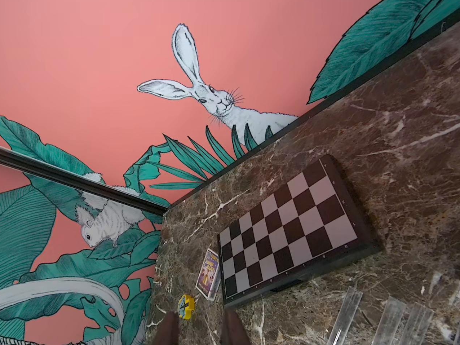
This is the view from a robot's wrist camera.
Compare the chessboard at column 302, row 234 with the yellow toy at column 186, row 303: which one is closer to the camera?
Answer: The chessboard.
how wide the chessboard at column 302, row 234 is? No need to be exact.
Answer: 14 cm.
